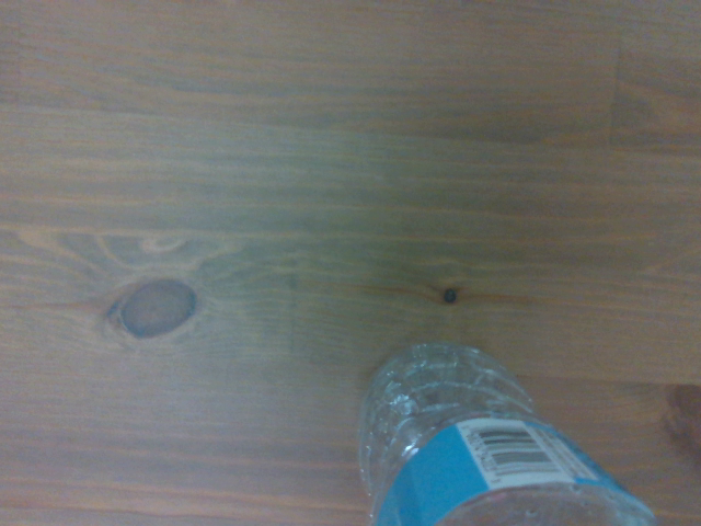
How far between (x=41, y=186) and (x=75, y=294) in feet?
0.14

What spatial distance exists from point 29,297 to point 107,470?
73 millimetres

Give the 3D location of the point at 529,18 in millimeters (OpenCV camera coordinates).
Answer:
(66, -89, 251)

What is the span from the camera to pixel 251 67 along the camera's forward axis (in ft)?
0.81

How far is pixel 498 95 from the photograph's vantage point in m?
0.25

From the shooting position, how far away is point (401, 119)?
251 millimetres

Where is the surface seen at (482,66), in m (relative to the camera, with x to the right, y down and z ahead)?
(0.049, -0.072, 0.251)

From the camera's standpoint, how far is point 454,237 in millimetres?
257

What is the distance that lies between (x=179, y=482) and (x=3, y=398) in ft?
0.24

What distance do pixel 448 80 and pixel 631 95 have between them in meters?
0.07

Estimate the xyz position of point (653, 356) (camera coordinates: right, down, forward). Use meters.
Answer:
(0.120, 0.040, 0.267)

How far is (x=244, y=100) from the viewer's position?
9.74 inches

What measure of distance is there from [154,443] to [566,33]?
0.22 meters

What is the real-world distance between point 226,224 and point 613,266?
15.1 cm

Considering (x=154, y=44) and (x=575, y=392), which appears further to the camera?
(x=575, y=392)

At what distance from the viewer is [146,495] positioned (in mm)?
260

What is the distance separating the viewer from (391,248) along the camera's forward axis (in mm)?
256

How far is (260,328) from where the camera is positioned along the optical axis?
256 millimetres

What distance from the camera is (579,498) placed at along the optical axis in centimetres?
14.1
